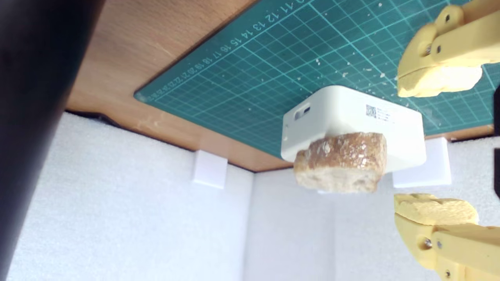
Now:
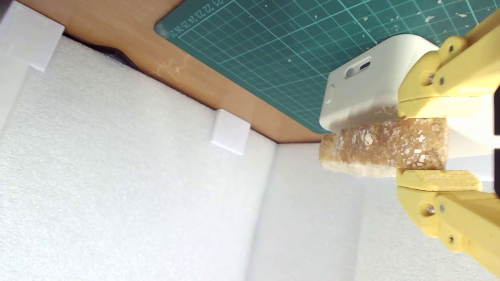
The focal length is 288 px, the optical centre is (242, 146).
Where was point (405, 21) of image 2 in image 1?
[328, 77]
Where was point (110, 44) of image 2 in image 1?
[95, 110]
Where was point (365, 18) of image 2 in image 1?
[298, 78]
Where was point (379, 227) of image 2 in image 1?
[349, 237]
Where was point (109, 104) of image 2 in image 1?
[97, 161]
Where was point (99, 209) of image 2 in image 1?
[97, 259]
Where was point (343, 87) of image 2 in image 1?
[294, 126]
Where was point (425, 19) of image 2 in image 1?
[343, 75]
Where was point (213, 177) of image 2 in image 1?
[199, 213]
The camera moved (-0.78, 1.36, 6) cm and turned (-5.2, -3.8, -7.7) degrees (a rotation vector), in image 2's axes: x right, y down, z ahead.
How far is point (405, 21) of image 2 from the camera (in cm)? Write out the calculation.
Same point in image 1: (328, 77)
Lens distortion: small
Without the rotation = (328, 77) rotated by (5.2, 3.8, 7.7) degrees = (362, 61)
Shift in x = 362 - 405 = -43 px
Pixels from centre = 362 - 242 = 120 px
Depth = (focal length * move right - pixels from centre * move ahead) / shift = (288 * (-0.78) - 120 * 6) / (-43) = (-224.64 - 720) / (-43) = -944.64 / (-43) = 22.0 cm
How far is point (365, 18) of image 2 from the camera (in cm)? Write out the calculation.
Same point in image 1: (298, 78)
Lens distortion: small
Without the rotation = (298, 78) rotated by (5.2, 3.8, 7.7) degrees = (331, 58)
Shift in y = 58 - 18 = 40 px
Pixels from centre = 58 - 146 = -88 px
Depth = (focal length * move down - pixels from centre * move ahead) / shift = (288 * 1.36 - (-88) * 6) / 40 = (391.68 - (-528)) / 40 = 919.68 / 40 = 23.0 cm
